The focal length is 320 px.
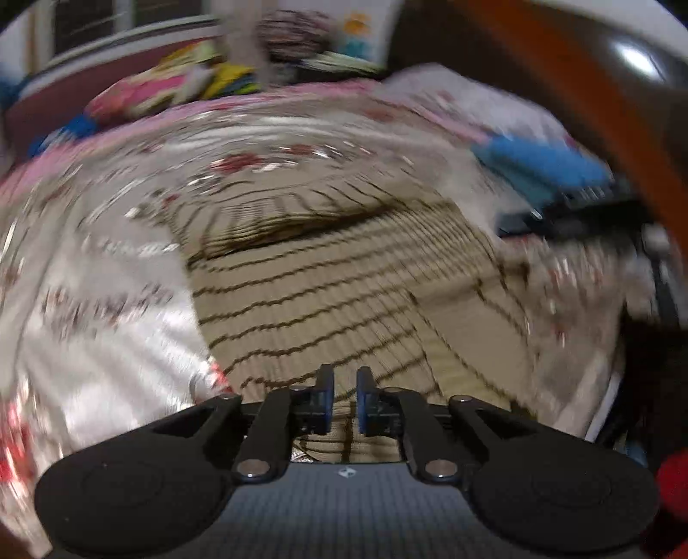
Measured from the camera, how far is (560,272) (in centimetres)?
36.8

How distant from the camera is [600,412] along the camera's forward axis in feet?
0.696

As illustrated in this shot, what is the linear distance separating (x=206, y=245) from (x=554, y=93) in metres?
1.272

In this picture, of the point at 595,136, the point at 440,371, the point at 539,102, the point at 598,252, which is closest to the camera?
the point at 440,371

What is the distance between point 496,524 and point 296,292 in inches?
10.24

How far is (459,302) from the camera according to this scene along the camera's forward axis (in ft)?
0.941

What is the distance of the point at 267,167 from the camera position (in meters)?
0.503

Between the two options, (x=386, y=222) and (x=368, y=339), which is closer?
(x=368, y=339)

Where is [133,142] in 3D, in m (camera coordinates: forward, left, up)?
(0.623, 0.557, 0.410)

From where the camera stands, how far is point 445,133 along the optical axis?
822 mm

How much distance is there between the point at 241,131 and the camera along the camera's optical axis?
2.110ft

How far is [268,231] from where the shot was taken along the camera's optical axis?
31.7 cm

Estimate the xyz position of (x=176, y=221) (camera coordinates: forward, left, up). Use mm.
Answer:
(326, 197, 91)

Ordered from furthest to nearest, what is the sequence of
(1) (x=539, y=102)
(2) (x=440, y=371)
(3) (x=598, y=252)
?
1. (1) (x=539, y=102)
2. (3) (x=598, y=252)
3. (2) (x=440, y=371)

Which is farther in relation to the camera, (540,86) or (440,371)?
(540,86)

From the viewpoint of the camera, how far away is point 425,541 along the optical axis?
4.0 centimetres

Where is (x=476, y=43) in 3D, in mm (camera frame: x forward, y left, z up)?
(965, -558, 1107)

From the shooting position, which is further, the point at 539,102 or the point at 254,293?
the point at 539,102

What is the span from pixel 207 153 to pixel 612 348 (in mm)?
737

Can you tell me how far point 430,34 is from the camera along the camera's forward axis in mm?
1100

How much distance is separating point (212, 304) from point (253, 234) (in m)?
0.093

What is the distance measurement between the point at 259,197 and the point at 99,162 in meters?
0.523

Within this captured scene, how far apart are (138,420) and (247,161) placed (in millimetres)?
477
